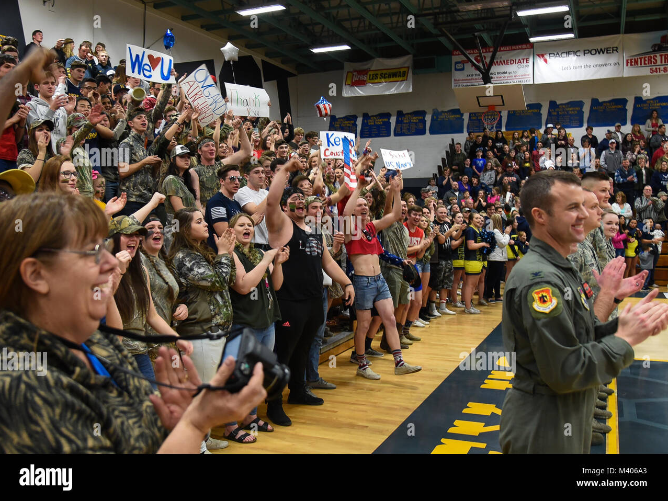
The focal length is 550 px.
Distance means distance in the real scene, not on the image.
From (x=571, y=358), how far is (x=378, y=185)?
5.30m

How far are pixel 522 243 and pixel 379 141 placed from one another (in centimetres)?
1069

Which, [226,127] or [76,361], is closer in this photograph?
[76,361]

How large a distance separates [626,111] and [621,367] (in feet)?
60.7

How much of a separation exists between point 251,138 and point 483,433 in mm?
5680

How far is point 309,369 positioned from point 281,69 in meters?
17.1

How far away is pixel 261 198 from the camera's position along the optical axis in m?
5.53

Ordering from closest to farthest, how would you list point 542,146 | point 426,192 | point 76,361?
point 76,361 → point 426,192 → point 542,146

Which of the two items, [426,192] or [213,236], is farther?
[426,192]

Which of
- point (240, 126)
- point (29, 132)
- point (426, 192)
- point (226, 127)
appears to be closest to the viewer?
point (29, 132)

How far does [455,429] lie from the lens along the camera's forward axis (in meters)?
4.18

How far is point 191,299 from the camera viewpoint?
3.80 metres

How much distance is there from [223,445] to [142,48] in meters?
5.63

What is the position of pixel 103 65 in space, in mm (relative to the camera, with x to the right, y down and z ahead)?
(-4192, -3360, 9939)

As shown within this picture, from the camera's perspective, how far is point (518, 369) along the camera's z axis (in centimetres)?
213

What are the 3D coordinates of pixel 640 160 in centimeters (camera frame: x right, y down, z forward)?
(808, -238, 1446)

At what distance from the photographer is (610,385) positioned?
5.39 m

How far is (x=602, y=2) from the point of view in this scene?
49.2 feet

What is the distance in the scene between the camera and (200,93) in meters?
6.51

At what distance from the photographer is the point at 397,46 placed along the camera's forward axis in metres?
19.5

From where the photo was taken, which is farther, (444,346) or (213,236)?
(444,346)

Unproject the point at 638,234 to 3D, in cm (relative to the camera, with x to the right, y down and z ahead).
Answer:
(686, -36, 1233)

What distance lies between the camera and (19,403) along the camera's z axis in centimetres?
101
